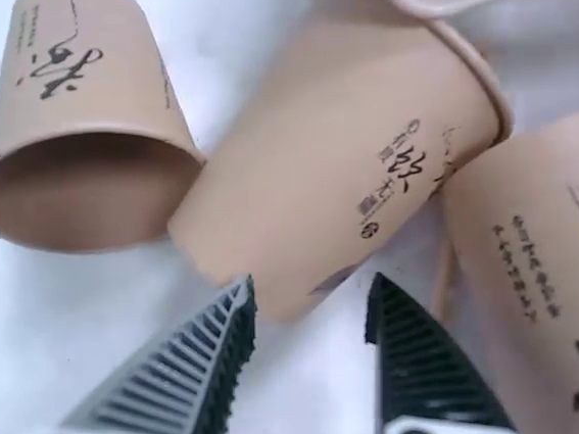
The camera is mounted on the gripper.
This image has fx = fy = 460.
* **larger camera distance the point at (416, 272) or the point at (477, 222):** point at (416, 272)
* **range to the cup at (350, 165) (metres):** 0.124
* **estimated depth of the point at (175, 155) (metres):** 0.186
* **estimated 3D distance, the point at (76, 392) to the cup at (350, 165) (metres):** 0.150
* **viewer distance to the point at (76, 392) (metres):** 0.189
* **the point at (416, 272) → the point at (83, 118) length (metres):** 0.118
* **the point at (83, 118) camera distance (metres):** 0.120
